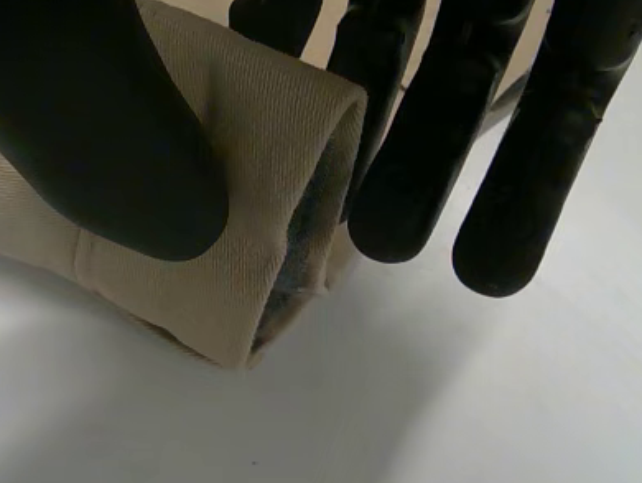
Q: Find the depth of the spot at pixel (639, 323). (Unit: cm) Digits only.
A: 24.6
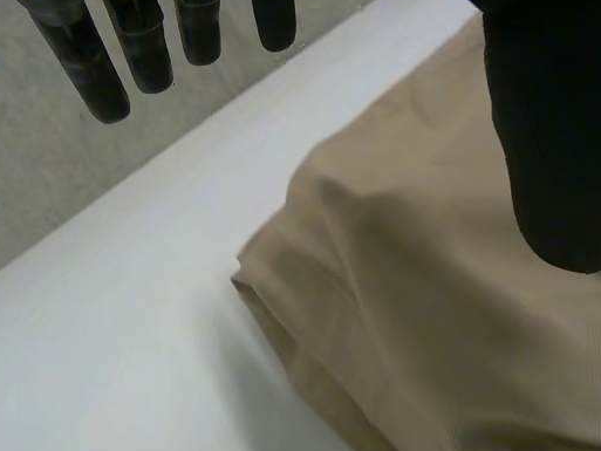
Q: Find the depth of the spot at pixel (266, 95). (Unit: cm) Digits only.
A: 64.2
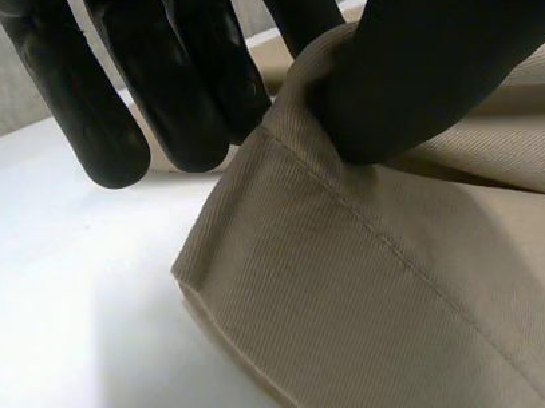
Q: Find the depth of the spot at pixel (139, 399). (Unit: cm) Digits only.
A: 19.6
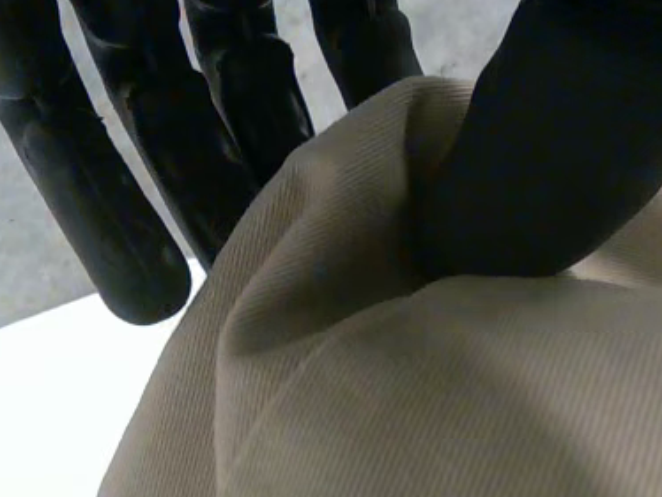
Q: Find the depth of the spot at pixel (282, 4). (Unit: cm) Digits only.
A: 71.3
